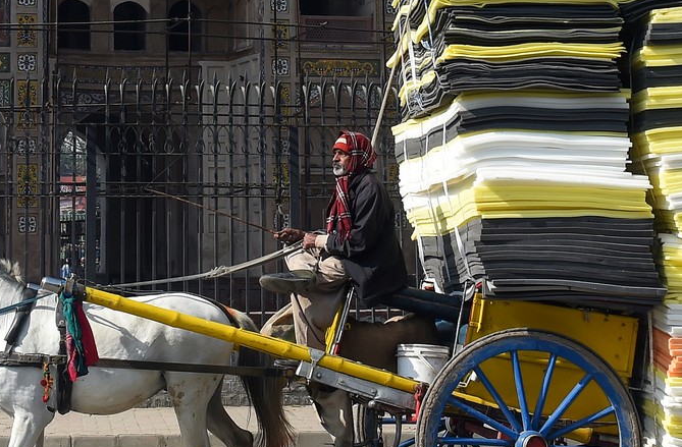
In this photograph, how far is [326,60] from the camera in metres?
20.9

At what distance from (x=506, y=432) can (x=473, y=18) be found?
5.80 ft

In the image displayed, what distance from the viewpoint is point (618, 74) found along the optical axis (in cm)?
550

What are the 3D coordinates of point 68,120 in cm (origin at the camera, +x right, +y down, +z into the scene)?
(-425, -161, 2042)

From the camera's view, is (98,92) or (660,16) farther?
(98,92)

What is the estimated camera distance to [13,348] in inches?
243

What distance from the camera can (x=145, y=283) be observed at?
6972 millimetres

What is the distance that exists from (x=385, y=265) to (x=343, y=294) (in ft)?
0.87

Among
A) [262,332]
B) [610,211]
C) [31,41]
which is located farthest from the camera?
[31,41]

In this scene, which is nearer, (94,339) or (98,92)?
(94,339)

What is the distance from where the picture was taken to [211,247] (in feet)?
66.3

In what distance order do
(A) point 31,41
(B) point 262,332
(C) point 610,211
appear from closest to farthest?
(C) point 610,211 → (B) point 262,332 → (A) point 31,41

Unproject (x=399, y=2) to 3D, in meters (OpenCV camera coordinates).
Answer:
(0.29, -1.12, 6.55)

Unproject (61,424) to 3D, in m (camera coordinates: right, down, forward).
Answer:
(-1.97, 1.42, 9.32)

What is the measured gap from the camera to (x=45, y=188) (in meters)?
11.1

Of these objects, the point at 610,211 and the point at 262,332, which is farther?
the point at 262,332

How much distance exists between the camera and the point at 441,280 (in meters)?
6.34

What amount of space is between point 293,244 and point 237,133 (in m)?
12.8

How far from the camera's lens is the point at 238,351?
655cm

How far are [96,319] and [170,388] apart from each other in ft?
1.60

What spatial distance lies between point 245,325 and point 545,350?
5.74 feet

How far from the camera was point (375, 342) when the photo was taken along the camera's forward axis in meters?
6.17

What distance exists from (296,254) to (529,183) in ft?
4.81
